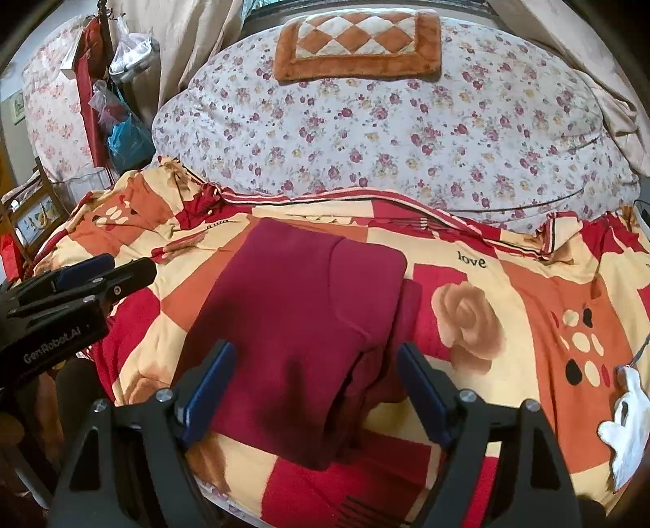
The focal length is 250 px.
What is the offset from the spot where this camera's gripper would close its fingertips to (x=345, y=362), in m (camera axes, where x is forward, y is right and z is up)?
(0.033, 0.020, -0.021)

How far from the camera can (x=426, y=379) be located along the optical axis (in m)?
0.083

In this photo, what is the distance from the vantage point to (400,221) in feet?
1.471

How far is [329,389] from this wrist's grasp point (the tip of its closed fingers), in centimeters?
4.4

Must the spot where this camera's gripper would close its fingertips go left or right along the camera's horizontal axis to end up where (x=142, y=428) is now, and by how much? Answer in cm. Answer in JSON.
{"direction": "left", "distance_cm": 5.3}

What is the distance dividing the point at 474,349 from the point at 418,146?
0.400 meters

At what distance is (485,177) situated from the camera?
384 millimetres

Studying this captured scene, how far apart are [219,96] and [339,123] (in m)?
0.395

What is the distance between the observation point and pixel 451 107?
0.375 m

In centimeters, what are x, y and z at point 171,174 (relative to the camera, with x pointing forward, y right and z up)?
(57.8, -40.5, 29.0)

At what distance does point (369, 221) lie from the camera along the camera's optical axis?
0.463 meters

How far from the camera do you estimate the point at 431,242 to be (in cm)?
39.7

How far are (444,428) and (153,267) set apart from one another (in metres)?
0.178

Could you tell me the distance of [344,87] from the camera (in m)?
0.434

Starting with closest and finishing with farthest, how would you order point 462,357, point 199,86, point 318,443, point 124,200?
point 318,443, point 462,357, point 124,200, point 199,86

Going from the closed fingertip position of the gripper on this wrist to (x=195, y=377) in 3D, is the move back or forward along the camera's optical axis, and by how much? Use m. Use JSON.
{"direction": "back", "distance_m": 0.048}

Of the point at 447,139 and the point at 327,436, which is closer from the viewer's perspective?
the point at 327,436

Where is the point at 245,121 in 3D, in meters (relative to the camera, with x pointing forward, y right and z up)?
(0.560, -0.186, 0.420)

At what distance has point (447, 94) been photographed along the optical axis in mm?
363

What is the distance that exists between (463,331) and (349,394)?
160 mm

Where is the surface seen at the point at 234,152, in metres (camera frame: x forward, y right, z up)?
(0.579, -0.212, 0.332)

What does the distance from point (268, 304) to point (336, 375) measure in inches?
3.81

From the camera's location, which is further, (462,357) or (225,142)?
(225,142)

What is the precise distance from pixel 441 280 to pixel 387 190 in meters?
0.231

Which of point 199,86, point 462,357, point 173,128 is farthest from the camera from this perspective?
point 173,128

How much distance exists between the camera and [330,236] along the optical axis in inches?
11.30

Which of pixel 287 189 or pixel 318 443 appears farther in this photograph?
pixel 287 189
